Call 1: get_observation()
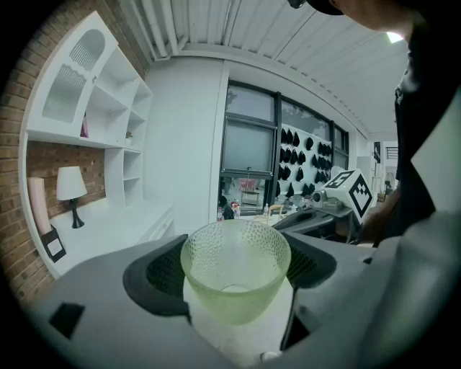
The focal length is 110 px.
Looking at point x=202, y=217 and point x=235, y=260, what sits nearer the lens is point x=235, y=260.
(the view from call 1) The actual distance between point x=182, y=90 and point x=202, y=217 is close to one hundred sixty centimetres.
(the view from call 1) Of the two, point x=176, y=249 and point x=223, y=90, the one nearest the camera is point x=176, y=249.
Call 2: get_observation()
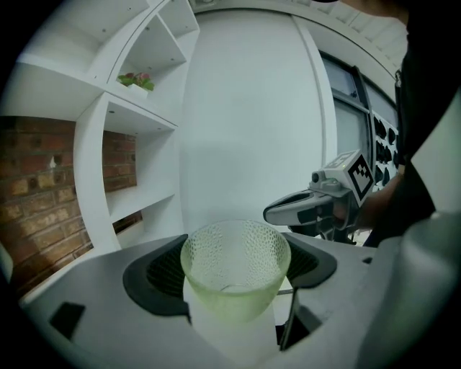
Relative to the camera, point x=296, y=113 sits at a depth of forty-eight centimetres.
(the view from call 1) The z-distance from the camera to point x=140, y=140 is eighty-six centimetres.
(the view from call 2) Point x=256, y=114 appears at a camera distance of fifty centimetres.
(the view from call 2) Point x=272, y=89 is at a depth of forty-seven centimetres.
